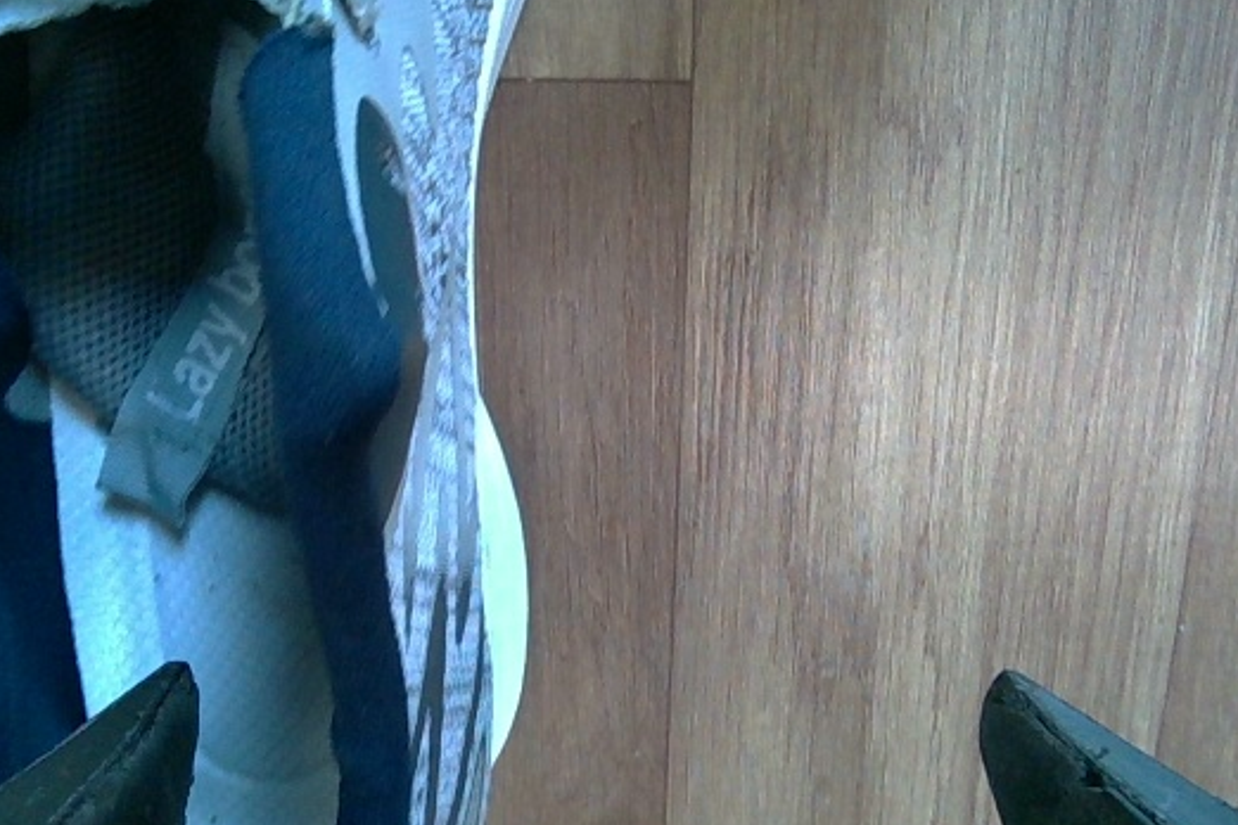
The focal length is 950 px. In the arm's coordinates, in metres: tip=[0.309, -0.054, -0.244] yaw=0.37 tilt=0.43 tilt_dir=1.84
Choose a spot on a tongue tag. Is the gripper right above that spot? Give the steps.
Tongue tag: pixel (193, 392)
Where the gripper would land: (531, 561)
Error right in the image: about -0.053 m
Error up in the image: about 0.031 m
Image right, in the arm's axes = (cos(yaw), sin(yaw)) = (cos(0.37), sin(0.37)) = (0.932, 0.362)
Image up, in the arm's axes = (-sin(yaw), cos(yaw)) = (-0.362, 0.932)
Move = error right * image right + error up * image up = -0.053 * (0.932, 0.362) + 0.031 * (-0.362, 0.932) = (-0.061, 0.010) m
Target = tip + move = (0.309, -0.054) + (-0.061, 0.010) = (0.248, -0.044) m
Length of the move = sqrt((-0.061)^2 + 0.010^2) = 0.062 m
Lined up (within 0.02 m)? 0.062 >= 0.02, so no
